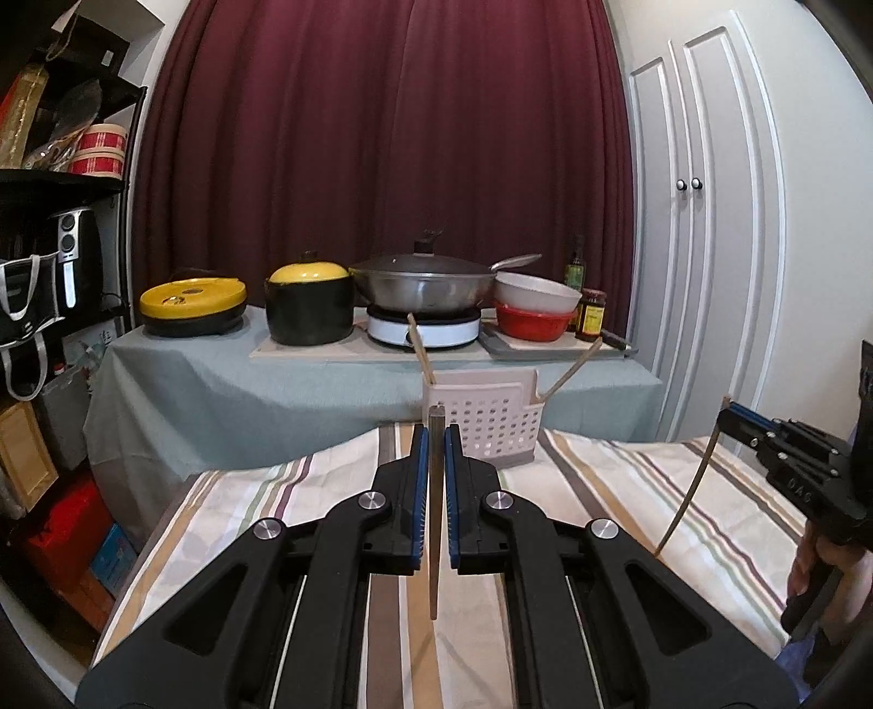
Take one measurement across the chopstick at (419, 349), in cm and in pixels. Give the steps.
Actual size ≈ 10.2 cm
Edges: (407, 314), (432, 385)
Size in the image = √((432 − 407)² + (385 − 314)²) = 75 px
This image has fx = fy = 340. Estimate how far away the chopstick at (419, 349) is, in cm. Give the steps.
Depth = focal length × actual size ÷ size in the image = 340 × 10.2 ÷ 75 = 46.2 cm
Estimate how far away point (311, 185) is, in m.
0.947
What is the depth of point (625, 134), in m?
0.834
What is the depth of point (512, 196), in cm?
103.9
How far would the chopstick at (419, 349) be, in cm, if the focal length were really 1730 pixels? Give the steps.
Depth = focal length × actual size ÷ size in the image = 1730 × 10.2 ÷ 75 = 235.3 cm
